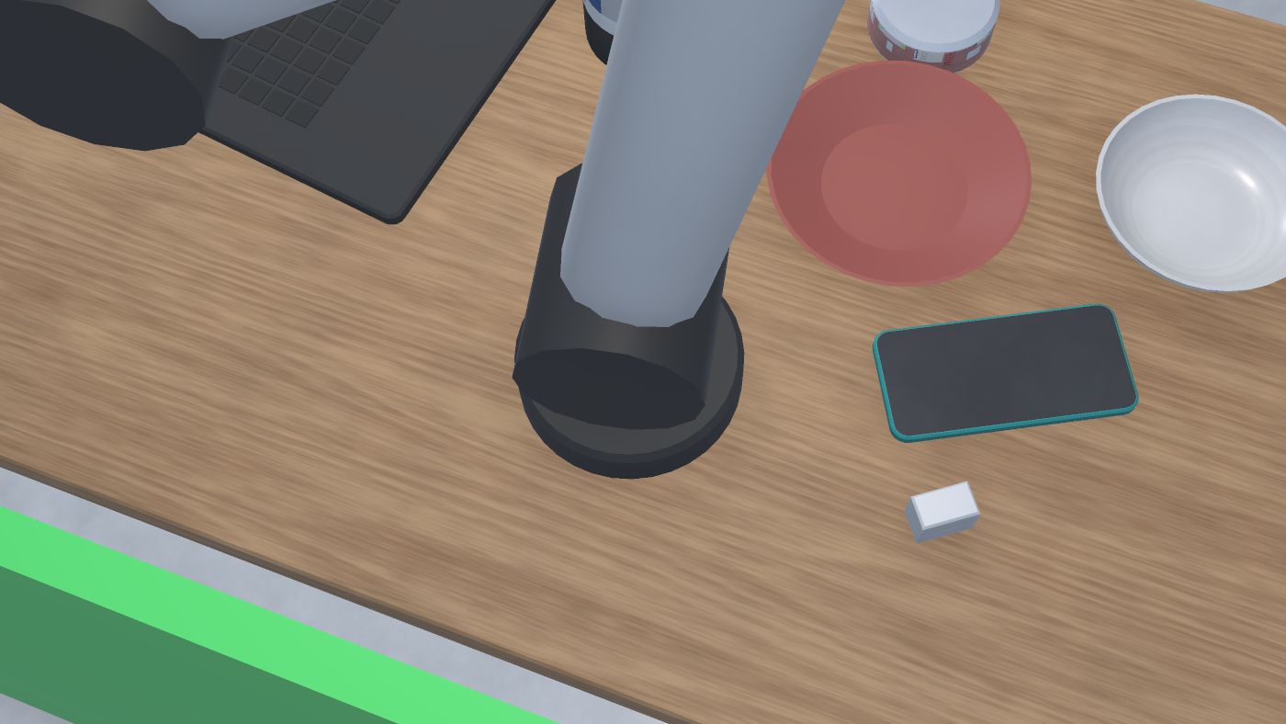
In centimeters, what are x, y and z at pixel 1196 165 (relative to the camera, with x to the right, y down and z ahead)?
(36.1, -12.8, 97.7)

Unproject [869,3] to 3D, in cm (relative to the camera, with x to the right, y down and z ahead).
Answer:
(15.7, -24.9, 104.0)

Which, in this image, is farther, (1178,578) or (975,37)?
(975,37)

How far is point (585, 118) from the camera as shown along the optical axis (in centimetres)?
100.6

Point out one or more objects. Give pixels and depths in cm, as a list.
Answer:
- block [941, 512]: 85.7 cm
- plate [900, 174]: 97.9 cm

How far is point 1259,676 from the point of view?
33.20 inches

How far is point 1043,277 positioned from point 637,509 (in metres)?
0.299

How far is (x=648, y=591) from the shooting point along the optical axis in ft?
2.857

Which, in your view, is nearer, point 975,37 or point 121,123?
point 121,123

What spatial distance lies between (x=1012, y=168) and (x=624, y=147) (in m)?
0.412

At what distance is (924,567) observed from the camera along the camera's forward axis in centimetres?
87.3

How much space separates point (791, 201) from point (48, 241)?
1.584 ft

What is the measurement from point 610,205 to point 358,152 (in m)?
0.359

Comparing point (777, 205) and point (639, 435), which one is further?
point (777, 205)

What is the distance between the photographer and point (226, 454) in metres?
0.911

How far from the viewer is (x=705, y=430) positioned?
876 mm

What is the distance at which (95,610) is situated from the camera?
22.02 inches

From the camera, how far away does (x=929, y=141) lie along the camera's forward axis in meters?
0.988
